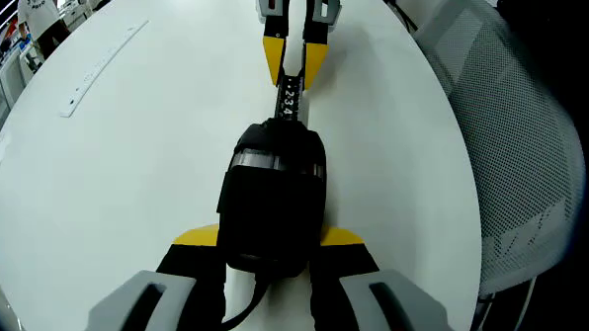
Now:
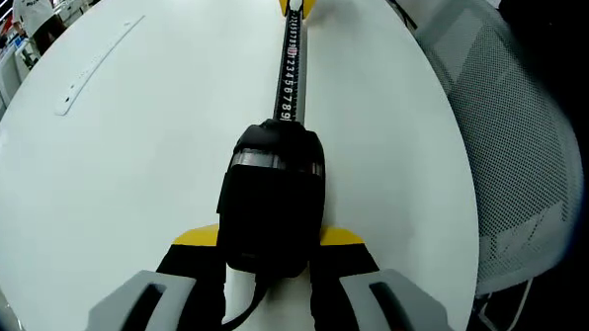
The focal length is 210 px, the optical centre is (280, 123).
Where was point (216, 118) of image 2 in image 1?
[219, 120]
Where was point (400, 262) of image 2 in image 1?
[402, 263]
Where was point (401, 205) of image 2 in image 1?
[402, 205]
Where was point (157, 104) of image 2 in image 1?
[160, 107]
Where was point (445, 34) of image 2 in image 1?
[445, 35]
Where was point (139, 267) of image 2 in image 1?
[139, 267]
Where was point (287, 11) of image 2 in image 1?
moved
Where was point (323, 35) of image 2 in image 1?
hidden
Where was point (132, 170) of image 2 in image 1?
[135, 171]
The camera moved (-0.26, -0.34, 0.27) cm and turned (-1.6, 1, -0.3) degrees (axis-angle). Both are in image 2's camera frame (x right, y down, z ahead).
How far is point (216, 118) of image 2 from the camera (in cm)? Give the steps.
In image 1: (219, 120)
Lens distortion: small
Without the rotation = (219, 120) rotated by (1.6, -1, 0.3) degrees = (215, 114)
Disparity in y = 114 - 118 = -4 px, too small to triangulate
Estimated depth ≈ 20.7 cm
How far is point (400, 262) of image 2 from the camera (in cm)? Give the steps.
In image 1: (402, 263)
Lens distortion: too large to triangulate
Estimated depth ≈ 12.4 cm
